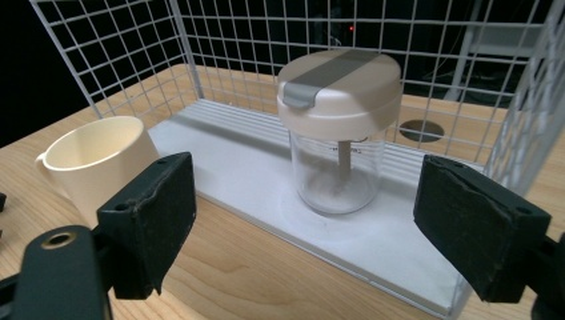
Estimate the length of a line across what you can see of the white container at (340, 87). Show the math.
Actual span ≈ 12.2 cm
Edges: (339, 51), (339, 212)
Apparent span = 212 − 51 = 161 px
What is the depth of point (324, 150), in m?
0.190
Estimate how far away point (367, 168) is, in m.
0.204
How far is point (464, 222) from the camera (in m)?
0.076
